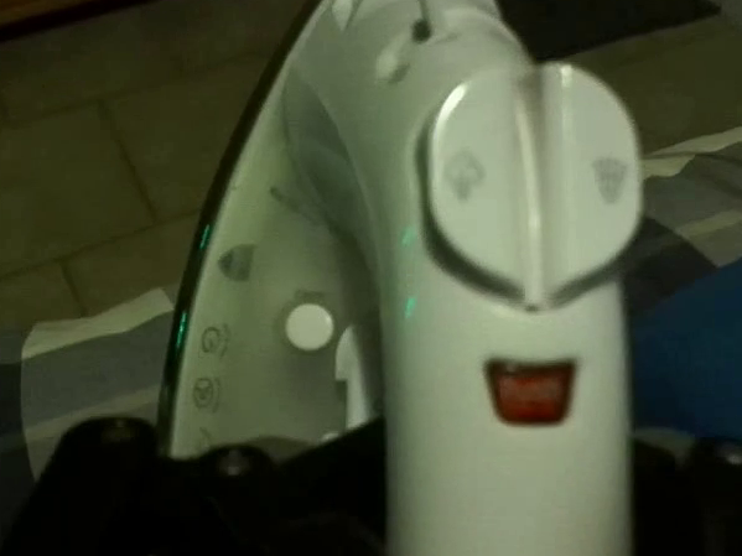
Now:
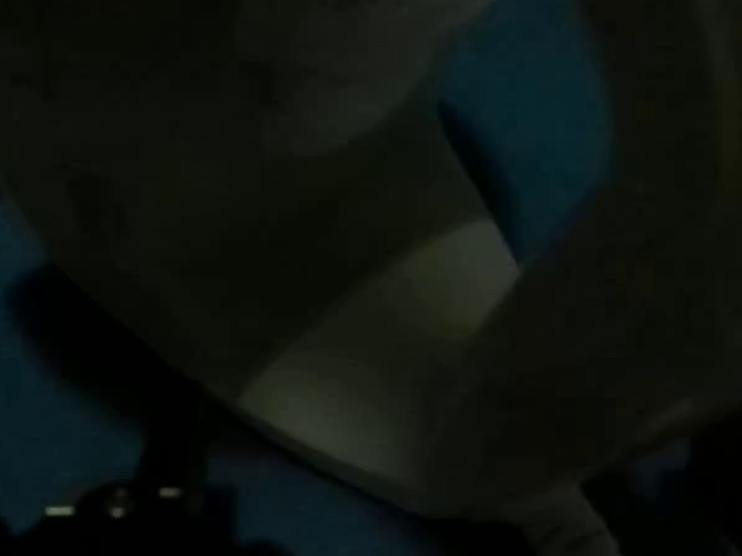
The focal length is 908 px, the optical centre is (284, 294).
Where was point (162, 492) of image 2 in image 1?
on the gripper
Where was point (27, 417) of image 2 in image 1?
out of view
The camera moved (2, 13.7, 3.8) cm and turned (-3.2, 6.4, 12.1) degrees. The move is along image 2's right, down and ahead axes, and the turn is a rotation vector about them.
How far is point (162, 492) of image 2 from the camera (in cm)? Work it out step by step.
In image 1: it moves with the camera, so can't triangulate
Estimated depth: about 11.9 cm
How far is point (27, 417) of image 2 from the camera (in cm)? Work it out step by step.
In image 1: out of view, so can't triangulate
Estimated depth: about 20.0 cm
